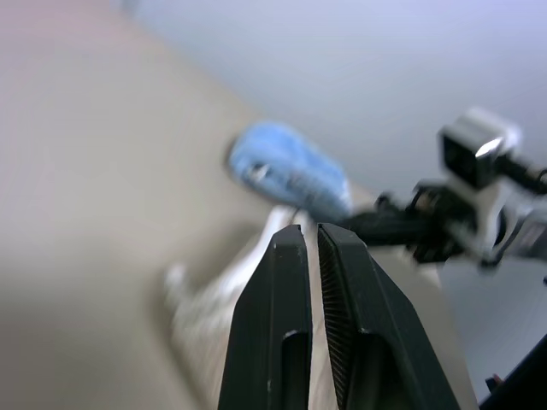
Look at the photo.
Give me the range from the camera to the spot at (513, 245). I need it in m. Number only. 0.234
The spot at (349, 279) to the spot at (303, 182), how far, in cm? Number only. 27.3
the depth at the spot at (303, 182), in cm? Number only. 33.8
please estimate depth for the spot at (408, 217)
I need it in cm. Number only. 25.4
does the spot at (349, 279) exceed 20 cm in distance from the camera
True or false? False
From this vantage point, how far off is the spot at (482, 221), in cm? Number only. 23.0
